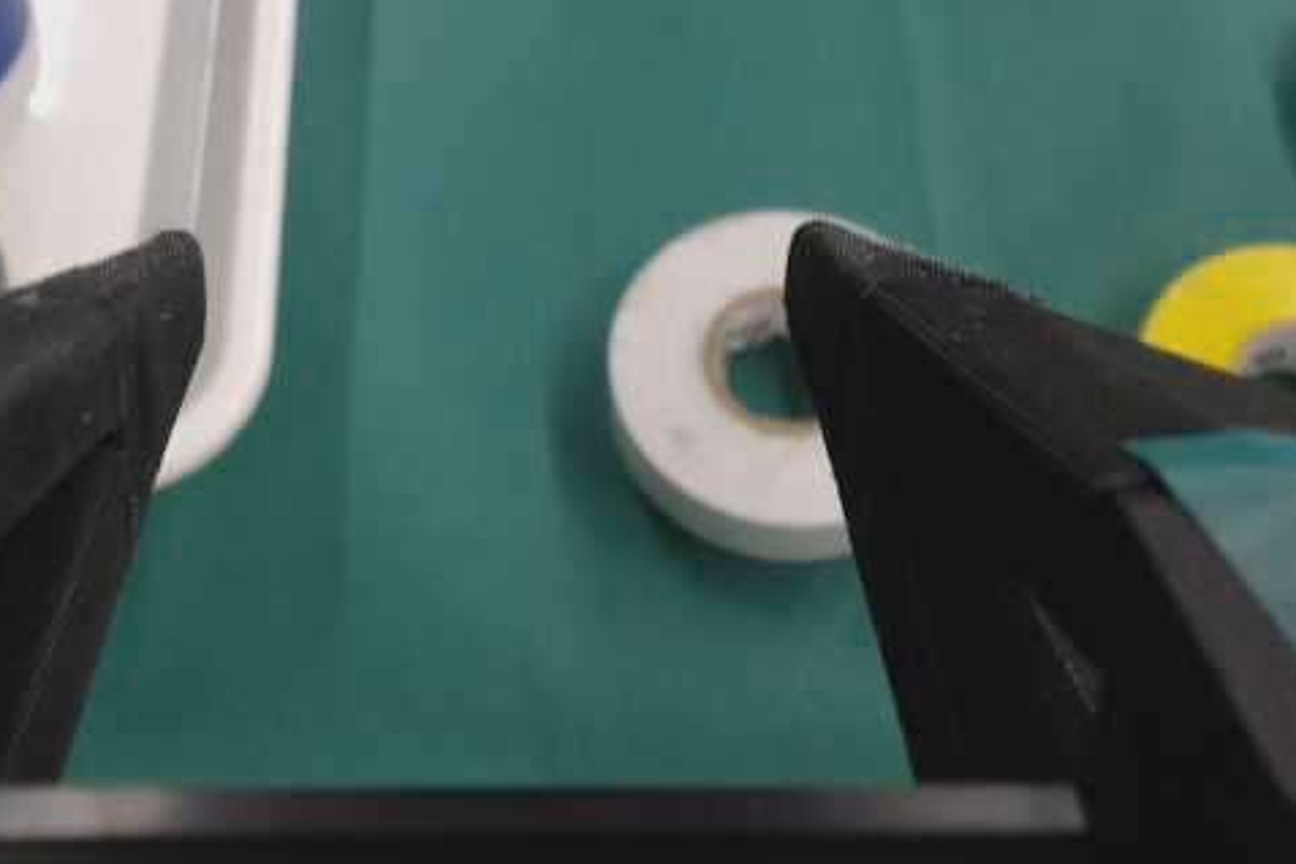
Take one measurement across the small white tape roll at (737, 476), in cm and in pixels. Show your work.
True span: about 7.5 cm
Edge pixels: (722, 222), (730, 551)
Apparent span = sqrt((730 - 722)^2 + (551 - 222)^2) = 329 px
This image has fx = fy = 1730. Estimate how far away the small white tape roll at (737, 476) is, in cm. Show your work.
Depth = focal length * true span / apparent span = 1730 * 7.5 / 329 = 39.4 cm
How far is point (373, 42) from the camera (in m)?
0.45
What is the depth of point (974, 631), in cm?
12.9
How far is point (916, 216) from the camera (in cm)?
41.5
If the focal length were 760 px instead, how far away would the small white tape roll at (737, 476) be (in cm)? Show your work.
Depth = focal length * true span / apparent span = 760 * 7.5 / 329 = 17.3 cm
